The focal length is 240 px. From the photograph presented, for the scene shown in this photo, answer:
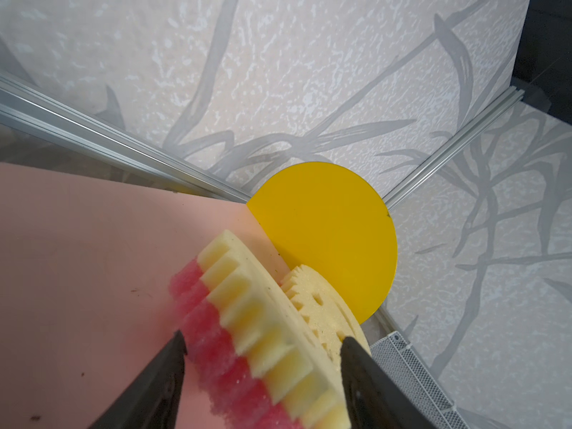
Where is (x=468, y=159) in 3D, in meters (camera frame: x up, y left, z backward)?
(0.134, -0.474, -0.686)

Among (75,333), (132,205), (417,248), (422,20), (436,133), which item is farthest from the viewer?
(417,248)

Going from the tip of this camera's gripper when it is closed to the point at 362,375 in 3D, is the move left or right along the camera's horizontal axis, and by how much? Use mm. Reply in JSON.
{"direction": "right", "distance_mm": 34}

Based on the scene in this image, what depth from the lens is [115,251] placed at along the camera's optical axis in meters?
0.14

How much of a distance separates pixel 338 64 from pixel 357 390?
15.11 inches

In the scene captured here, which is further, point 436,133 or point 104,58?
point 436,133

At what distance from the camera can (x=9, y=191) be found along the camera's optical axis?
110 millimetres

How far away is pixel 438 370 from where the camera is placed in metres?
0.62

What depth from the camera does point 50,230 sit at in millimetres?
114

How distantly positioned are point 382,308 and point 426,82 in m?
0.51

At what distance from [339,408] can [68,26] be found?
1.036 feet

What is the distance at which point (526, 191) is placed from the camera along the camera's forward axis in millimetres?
616

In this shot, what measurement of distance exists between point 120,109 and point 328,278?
30.0cm

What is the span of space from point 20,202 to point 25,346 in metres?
0.07

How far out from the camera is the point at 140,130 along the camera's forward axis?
276 millimetres

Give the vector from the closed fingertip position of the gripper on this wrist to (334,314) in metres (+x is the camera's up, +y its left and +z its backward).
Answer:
(-0.035, -0.054, -0.134)

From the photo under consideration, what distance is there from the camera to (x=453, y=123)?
0.64 metres

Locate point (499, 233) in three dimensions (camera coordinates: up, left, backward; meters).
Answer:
(-0.041, -0.498, -0.622)

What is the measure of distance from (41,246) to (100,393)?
0.234 feet

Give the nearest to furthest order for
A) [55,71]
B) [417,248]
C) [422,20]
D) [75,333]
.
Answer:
[75,333] → [55,71] → [422,20] → [417,248]

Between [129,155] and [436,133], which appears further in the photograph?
[436,133]

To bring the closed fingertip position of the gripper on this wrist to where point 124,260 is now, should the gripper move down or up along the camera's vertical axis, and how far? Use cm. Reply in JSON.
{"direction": "up", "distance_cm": 2.5}

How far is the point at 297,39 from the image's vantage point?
0.999 ft

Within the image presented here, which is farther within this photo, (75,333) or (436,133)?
(436,133)

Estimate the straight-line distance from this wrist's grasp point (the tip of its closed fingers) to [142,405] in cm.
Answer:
4.3

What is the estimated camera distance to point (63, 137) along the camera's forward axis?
0.708 feet

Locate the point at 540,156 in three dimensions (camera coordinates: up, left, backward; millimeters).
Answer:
(125, -579, -617)
